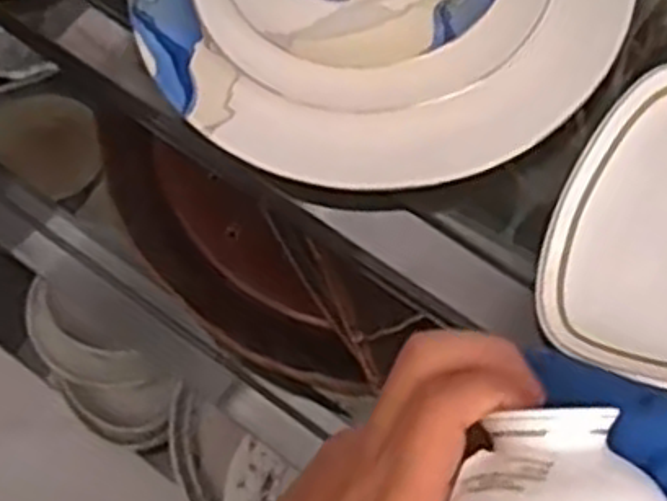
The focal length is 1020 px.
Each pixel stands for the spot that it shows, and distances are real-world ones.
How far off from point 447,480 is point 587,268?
0.188m

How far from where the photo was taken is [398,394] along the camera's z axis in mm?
326

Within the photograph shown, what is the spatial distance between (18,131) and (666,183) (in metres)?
1.034

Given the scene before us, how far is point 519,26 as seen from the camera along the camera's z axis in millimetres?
502

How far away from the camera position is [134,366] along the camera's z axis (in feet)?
4.343

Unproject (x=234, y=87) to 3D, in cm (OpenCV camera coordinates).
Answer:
(-5.0, -8.4, 52.9)

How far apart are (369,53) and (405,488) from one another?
0.271 meters

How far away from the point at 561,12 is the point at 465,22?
51 millimetres

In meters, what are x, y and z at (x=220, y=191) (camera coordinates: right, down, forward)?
(-0.093, -0.050, 0.874)

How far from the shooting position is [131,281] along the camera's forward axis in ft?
4.261

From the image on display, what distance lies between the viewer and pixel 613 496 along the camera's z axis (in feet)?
1.010

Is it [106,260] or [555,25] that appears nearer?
[555,25]

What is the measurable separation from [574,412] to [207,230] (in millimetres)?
592

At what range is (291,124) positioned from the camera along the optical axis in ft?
1.730

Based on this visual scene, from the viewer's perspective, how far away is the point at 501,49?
19.82 inches

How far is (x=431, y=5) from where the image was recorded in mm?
517

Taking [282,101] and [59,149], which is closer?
[282,101]

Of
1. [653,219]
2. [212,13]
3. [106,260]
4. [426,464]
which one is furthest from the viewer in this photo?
[106,260]

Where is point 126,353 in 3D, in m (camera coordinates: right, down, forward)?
(-0.253, 0.126, 1.319)

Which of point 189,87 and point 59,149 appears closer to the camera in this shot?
point 189,87

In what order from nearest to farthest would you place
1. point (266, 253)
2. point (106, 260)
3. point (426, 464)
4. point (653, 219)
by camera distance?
point (426, 464) < point (653, 219) < point (266, 253) < point (106, 260)

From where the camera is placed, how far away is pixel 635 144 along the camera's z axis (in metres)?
0.488

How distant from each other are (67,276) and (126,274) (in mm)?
83
